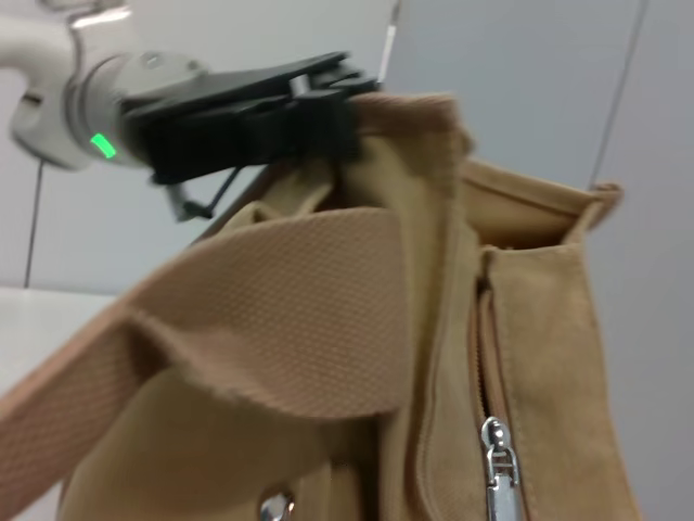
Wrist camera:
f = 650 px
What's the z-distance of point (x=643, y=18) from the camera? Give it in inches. 22.7
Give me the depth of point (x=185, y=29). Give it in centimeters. 77.7
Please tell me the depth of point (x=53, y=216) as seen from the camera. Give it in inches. 29.8
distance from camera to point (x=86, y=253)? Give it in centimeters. 78.6
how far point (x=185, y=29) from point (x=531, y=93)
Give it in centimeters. 40.5
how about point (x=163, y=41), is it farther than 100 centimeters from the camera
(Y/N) N
